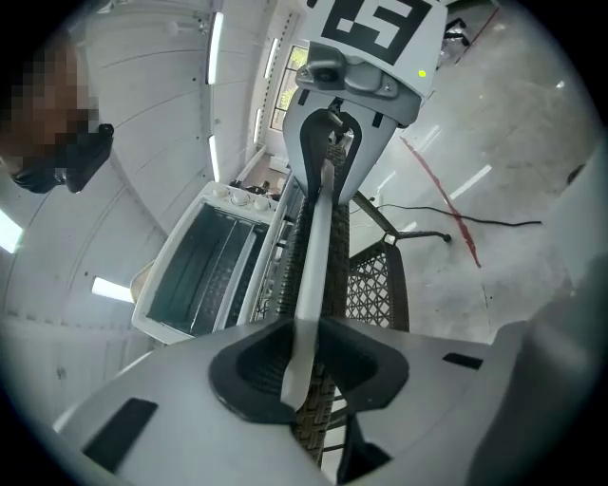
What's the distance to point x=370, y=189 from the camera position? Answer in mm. 1241
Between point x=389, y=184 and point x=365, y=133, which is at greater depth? point x=389, y=184
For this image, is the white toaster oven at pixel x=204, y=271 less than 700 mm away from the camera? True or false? true
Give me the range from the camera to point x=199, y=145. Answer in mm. 2290
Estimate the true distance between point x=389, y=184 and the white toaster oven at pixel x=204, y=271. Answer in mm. 1289
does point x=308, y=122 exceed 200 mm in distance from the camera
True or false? false
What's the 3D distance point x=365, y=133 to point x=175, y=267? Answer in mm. 456
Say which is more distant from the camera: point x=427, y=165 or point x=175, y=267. point x=427, y=165
